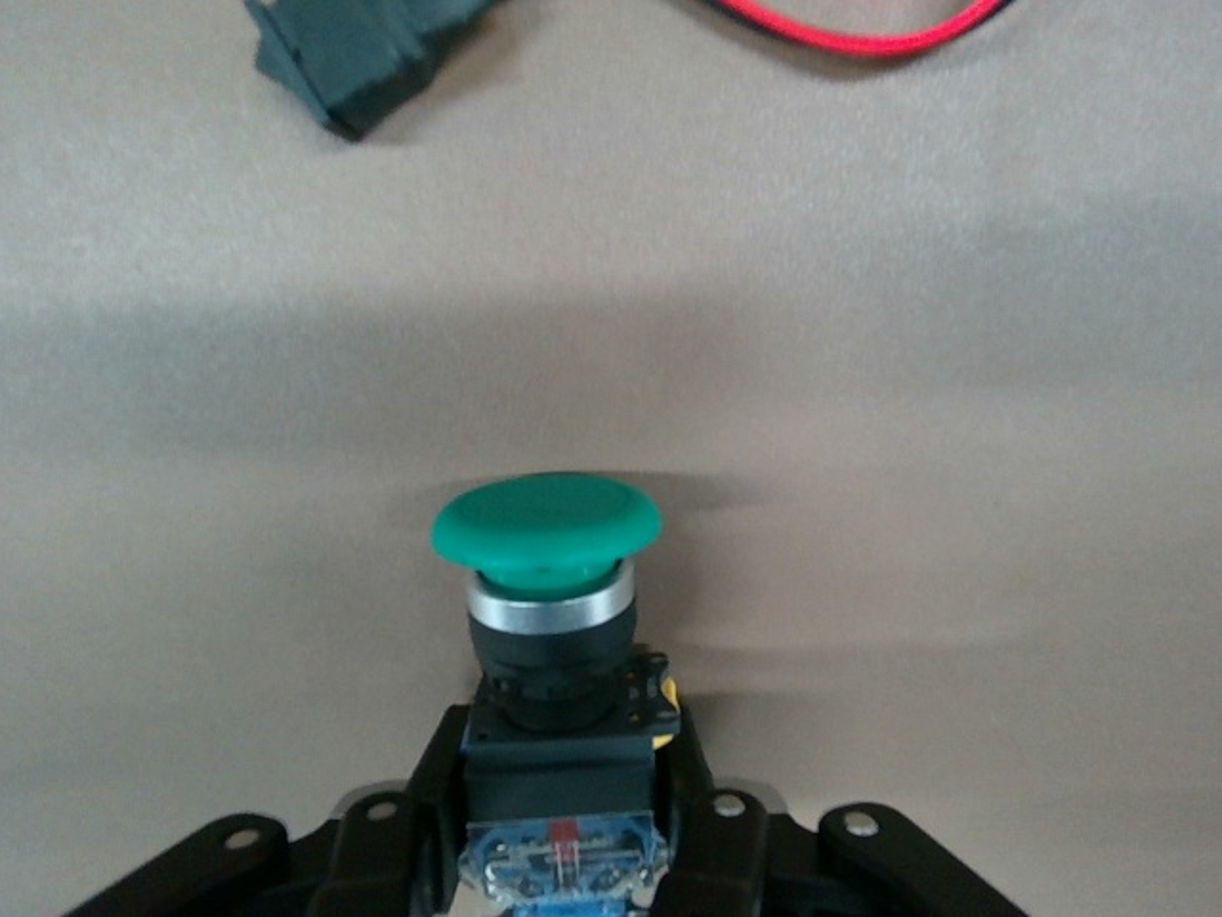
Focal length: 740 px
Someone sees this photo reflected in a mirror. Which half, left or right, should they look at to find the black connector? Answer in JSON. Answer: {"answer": "right"}
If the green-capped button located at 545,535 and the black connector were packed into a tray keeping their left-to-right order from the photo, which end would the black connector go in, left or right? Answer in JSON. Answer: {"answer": "left"}
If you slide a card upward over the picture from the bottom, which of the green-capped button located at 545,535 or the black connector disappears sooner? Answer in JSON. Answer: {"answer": "the green-capped button"}
